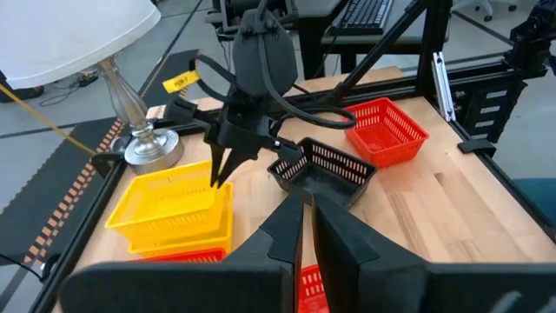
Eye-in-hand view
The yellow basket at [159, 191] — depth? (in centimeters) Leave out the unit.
48.3
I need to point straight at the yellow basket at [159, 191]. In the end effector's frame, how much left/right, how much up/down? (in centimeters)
left by 21.9, down by 16.2
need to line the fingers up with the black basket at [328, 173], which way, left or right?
right
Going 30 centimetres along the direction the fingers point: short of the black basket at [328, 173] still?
yes
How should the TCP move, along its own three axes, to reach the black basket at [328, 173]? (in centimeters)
right by 8.0, down by 15.1, forward by 39.5
